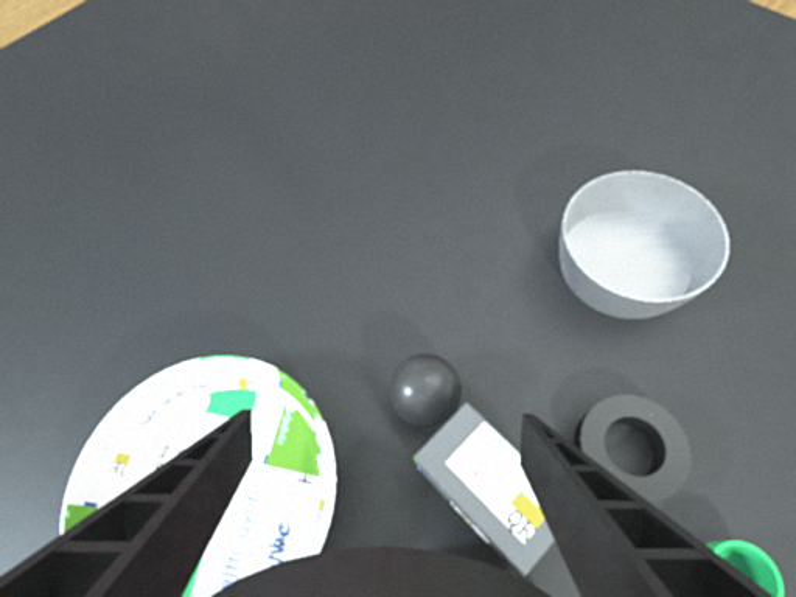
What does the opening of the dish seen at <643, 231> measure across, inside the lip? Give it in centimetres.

9.4

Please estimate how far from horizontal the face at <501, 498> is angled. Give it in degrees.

0

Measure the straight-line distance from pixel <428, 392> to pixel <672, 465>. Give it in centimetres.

13.5

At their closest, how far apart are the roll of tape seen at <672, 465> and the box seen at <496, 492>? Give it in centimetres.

2.6

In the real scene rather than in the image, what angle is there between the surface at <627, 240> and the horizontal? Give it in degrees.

0

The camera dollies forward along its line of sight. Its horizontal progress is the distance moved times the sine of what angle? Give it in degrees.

27

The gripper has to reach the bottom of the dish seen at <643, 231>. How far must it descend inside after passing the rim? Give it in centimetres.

3.5

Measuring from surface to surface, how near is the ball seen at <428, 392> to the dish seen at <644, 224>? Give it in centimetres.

9.8

